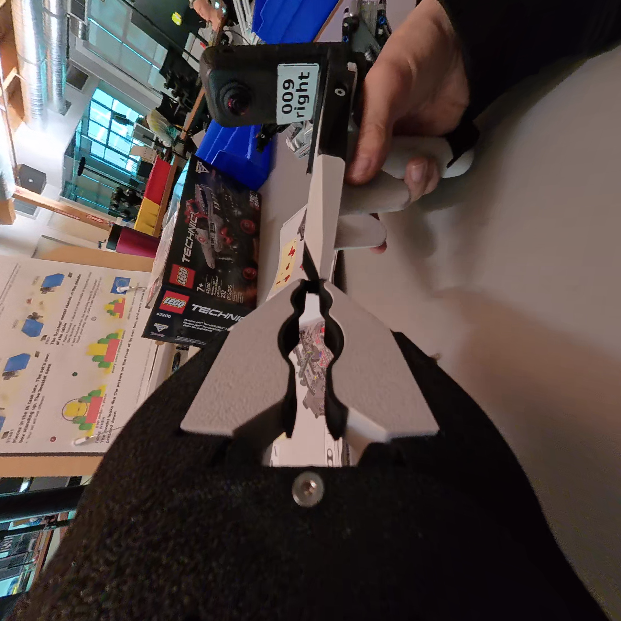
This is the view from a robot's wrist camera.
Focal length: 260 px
what is distance of pixel x=41, y=388 to the camera
A) 124 centimeters
B) 226 centimeters
C) 37 centimeters
D) 68 centimeters
C)
Distance, pixel x=41, y=388 to pixel x=427, y=230?
A) 54 centimeters
B) 34 centimeters
A)
From this vantage point, how far off is pixel x=526, y=279?
A) 7 centimeters
B) 16 centimeters
B)
From this vantage point, how far off is pixel x=593, y=433?
A) 7 centimeters
B) 12 centimeters
C) 4 centimeters
D) 22 centimeters
B)
Looking at this photo, what's the depth of pixel x=601, y=90?
A) 15 centimeters
B) 40 centimeters
C) 25 centimeters
D) 64 centimeters
A)
Estimate the real-world distance between pixel x=601, y=90 and pixel x=219, y=513.
A) 43 centimeters
B) 27 centimeters
B)
What is the distance between pixel x=526, y=279 and pixel x=461, y=395, measured point to point?
A) 6 centimeters
B) 9 centimeters
C) 20 centimeters
D) 13 centimeters
D)
Distance from camera: which is greater, pixel x=219, y=513 or pixel x=427, y=230?
A) pixel x=219, y=513
B) pixel x=427, y=230
B)
